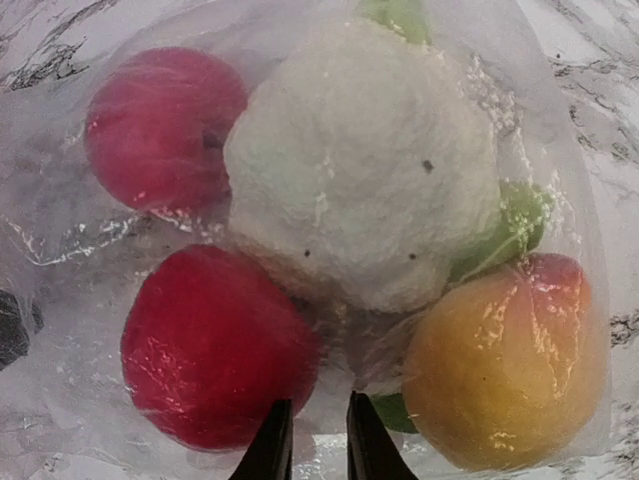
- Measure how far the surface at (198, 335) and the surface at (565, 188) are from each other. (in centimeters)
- The distance of the surface at (198, 335) from the surface at (565, 188) is about 18.4 cm.
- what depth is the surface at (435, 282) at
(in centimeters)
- Along the camera's viewing axis, the surface at (435, 282) is 11.3 cm out.
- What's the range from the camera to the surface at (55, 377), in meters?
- The surface at (55, 377) has a depth from the camera of 0.178 m.
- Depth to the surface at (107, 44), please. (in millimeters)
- The estimated depth of the surface at (107, 44) from the camera is 213 mm.
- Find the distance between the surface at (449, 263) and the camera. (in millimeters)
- In camera coordinates, the surface at (449, 263) has a depth of 109 mm.
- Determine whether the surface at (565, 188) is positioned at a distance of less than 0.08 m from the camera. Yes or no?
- no
